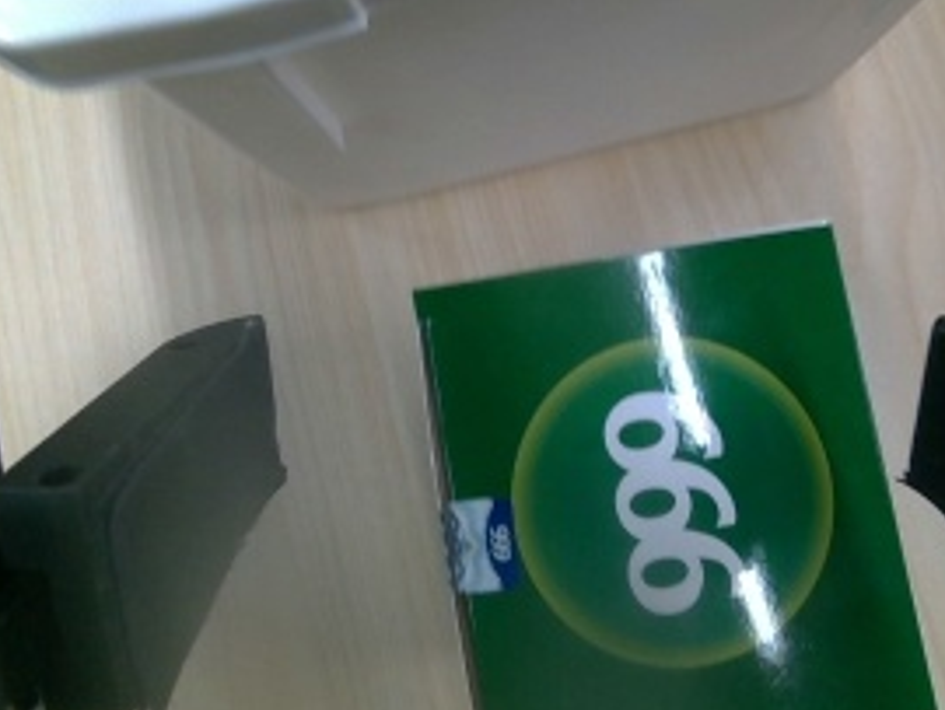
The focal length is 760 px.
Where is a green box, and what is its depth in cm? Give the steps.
Pixel: (673, 540)
Edges: (448, 542), (880, 470)
Apparent span = sqrt((880 - 448)^2 + (542 - 470)^2) = 438 px
Physical span ≈ 7.5 cm
Depth = focal length * physical span / apparent span = 760 * 7.5 / 438 = 13.0 cm
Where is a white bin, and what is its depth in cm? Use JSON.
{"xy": [418, 36], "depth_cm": 11.5}
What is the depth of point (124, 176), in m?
0.219
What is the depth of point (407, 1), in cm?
10.4
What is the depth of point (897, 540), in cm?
12.9
